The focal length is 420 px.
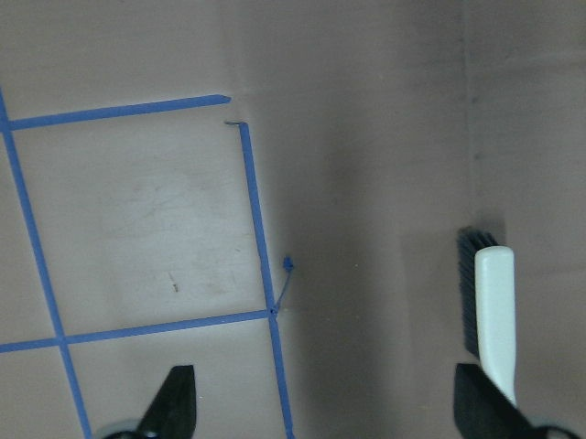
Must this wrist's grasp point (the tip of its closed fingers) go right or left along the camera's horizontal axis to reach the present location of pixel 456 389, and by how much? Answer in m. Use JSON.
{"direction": "right", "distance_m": 0.042}

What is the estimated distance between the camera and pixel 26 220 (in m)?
0.45

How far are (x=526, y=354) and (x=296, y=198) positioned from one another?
0.34m

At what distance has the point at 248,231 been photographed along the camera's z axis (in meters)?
0.46

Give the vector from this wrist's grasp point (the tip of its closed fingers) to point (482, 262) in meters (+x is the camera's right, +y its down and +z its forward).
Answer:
(0.175, -0.017, 0.264)

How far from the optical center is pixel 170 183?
1.478 ft

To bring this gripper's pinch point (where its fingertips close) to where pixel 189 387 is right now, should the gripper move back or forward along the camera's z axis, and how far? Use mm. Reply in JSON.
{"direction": "back", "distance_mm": 25}

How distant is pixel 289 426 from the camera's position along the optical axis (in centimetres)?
51.3

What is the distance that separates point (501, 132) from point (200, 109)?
320 millimetres

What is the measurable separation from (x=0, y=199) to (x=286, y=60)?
0.33 meters

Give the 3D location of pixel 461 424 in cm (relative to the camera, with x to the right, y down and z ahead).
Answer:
(5.5, 6.7, 14.0)

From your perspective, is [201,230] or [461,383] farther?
[201,230]

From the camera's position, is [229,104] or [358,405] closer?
[229,104]

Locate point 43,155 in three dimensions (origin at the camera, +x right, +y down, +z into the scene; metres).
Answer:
(-0.261, -0.069, 0.439)

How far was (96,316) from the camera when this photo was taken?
475 mm

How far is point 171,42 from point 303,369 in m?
0.38

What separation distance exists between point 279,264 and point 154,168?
16.9 cm

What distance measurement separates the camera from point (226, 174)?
0.45m

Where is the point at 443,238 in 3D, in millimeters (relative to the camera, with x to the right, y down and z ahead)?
(166, 19, 476)

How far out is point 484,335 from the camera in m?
0.44

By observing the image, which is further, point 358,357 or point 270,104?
point 358,357

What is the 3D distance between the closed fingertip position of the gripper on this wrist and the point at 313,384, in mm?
369

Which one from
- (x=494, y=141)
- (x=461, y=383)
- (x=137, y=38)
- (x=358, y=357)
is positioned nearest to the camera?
(x=461, y=383)

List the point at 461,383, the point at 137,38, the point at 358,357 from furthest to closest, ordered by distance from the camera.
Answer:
1. the point at 358,357
2. the point at 137,38
3. the point at 461,383

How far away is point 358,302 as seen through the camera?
1.594ft

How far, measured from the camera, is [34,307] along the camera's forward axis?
470 mm

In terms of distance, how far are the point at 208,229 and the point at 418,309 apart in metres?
0.26
